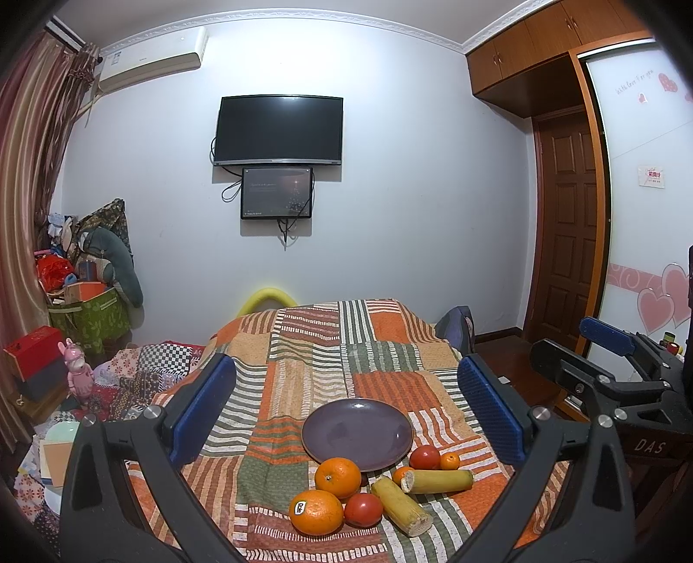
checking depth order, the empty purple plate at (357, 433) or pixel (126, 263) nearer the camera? the empty purple plate at (357, 433)
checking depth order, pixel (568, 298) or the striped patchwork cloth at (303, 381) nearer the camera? the striped patchwork cloth at (303, 381)
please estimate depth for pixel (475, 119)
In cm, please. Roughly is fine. 158 centimetres
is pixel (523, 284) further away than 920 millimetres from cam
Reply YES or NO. YES
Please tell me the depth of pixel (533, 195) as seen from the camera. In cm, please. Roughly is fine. 180 centimetres
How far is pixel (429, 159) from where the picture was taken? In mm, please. 1566 millimetres
